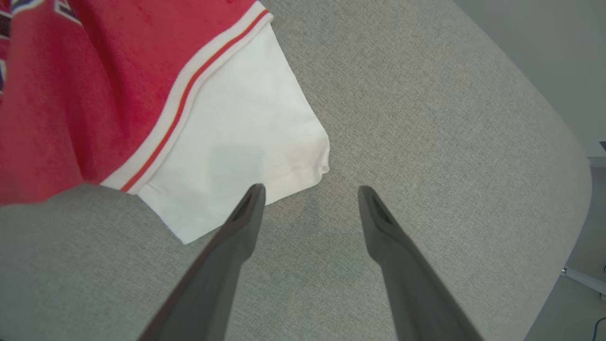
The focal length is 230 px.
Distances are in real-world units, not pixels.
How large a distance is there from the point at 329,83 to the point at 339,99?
0.015 metres

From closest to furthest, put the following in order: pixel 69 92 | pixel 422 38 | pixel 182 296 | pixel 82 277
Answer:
pixel 182 296 → pixel 69 92 → pixel 82 277 → pixel 422 38

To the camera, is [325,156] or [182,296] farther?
[325,156]

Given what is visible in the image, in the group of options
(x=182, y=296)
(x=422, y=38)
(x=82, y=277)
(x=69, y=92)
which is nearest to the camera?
(x=182, y=296)

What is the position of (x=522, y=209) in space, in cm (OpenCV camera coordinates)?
(22.6, 4.0, 23.0)

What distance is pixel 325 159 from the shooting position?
183 mm

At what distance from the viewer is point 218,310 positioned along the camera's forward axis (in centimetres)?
6.1

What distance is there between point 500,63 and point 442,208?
16.4cm

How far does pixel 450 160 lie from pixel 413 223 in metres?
0.067

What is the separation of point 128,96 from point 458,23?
0.965 ft

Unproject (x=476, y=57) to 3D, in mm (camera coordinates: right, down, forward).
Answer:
(170, -111, 221)

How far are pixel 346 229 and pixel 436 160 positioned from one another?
0.337 ft

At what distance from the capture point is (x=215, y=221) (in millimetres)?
168

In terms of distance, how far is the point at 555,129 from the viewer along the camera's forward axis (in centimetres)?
24.8

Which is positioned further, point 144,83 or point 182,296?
point 144,83

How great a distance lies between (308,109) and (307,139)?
0.023m

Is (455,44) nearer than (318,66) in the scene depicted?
No

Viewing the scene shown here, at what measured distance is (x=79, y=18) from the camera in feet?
0.486

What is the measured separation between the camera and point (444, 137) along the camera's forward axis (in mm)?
208

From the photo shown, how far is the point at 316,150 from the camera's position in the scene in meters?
0.180

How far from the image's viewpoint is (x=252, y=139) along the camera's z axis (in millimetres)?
171

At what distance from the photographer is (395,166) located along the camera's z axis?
0.647 ft

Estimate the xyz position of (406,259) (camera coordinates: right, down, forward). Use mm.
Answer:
(32, 27, 71)
